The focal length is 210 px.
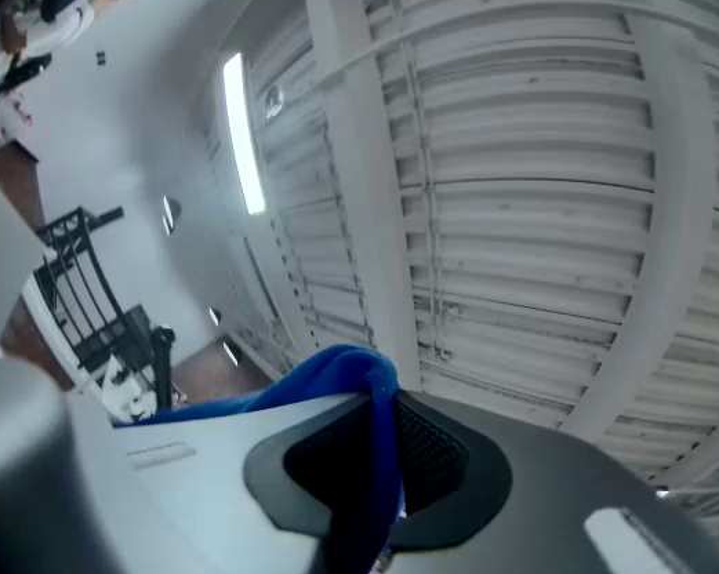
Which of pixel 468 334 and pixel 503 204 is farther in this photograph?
pixel 468 334

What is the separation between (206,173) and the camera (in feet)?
11.187

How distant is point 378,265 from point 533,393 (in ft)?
5.364

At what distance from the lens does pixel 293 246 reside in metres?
2.524

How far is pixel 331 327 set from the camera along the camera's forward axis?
282.9 cm

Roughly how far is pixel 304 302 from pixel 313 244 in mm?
1109

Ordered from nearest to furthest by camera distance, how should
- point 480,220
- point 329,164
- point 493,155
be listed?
point 493,155, point 480,220, point 329,164

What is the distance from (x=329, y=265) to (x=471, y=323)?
59.00 inches

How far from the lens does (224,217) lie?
12.271ft

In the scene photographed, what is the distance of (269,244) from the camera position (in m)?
2.692

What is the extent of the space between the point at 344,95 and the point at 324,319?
2.479m

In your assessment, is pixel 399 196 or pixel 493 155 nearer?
pixel 493 155

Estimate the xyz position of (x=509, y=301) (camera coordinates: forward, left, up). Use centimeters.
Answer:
(113.7, -96.4, -9.4)

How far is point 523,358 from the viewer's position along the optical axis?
47.47 inches

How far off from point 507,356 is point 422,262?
0.974 m

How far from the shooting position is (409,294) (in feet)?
5.289

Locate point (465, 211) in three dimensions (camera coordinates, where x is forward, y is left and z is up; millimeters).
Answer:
(1112, -630, 458)

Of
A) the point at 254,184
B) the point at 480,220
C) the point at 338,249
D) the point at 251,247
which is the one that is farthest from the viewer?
the point at 251,247

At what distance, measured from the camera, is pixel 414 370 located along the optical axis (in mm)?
1932

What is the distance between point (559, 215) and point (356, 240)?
3.863 ft

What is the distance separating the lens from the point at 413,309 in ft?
5.566

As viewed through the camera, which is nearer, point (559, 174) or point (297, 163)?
point (559, 174)

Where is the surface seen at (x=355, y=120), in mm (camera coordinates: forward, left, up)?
(976, 45, 916)
